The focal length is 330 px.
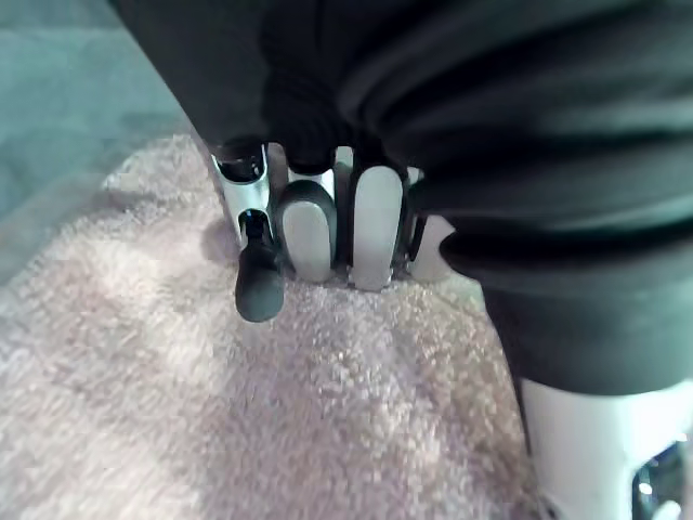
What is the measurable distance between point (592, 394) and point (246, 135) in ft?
0.332

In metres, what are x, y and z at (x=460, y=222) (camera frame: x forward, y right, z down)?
(0.065, 0.021, -0.010)

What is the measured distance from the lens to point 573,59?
44mm

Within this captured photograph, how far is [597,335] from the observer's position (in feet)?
0.192

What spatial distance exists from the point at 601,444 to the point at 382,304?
2.96 inches

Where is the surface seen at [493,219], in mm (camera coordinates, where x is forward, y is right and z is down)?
(59, 25, -9)

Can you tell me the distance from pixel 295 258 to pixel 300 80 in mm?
64

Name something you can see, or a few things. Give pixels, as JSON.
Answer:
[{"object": "cloth", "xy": [326, 412]}]

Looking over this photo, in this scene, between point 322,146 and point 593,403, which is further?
point 322,146

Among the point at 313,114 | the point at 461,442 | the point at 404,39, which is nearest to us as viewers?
the point at 404,39

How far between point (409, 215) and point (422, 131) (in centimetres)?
4.9

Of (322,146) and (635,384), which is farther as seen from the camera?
(322,146)

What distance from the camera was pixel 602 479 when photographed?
70 millimetres

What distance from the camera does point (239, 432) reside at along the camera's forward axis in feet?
0.328

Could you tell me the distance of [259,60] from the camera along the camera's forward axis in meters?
0.067

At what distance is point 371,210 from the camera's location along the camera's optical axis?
0.107m

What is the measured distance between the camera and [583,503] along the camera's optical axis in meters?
0.072

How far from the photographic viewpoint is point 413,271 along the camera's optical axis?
4.91 inches
